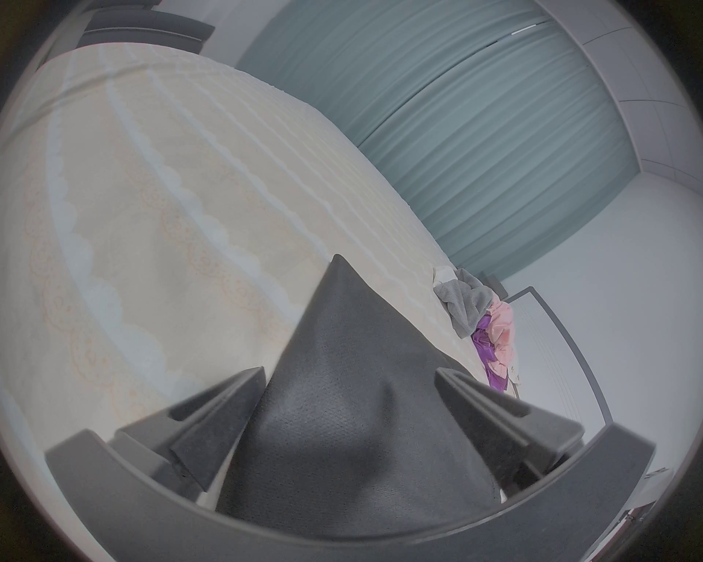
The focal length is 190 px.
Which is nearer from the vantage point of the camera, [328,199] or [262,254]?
[262,254]

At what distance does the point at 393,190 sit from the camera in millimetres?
944

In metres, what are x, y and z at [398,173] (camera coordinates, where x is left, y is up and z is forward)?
(-0.360, 0.827, 1.314)

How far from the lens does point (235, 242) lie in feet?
0.370

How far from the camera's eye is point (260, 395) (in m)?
0.081

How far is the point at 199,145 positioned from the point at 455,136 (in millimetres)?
1582

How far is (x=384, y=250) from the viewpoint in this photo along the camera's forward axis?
1.002ft

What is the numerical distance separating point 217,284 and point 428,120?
162.7cm

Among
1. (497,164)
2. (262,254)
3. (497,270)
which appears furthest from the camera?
(497,270)

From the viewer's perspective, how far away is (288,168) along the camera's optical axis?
0.218 m

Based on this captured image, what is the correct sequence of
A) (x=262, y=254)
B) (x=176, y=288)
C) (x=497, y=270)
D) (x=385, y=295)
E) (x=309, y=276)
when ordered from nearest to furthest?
(x=176, y=288) < (x=262, y=254) < (x=309, y=276) < (x=385, y=295) < (x=497, y=270)

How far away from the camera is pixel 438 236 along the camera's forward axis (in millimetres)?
1475

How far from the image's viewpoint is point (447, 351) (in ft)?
0.934

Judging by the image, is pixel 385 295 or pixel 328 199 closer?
pixel 385 295

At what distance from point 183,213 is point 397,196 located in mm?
1013

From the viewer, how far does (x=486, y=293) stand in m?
0.405

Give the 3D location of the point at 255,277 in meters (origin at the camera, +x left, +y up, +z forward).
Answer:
(0.060, 0.002, 0.111)

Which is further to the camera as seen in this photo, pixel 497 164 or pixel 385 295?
pixel 497 164

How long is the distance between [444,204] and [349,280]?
1502 mm

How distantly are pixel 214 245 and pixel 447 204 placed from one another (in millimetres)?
1591

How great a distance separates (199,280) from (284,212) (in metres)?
0.105

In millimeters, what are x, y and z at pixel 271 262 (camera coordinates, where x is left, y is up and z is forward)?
(56, 13, 127)

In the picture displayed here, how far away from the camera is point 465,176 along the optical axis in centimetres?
117.5
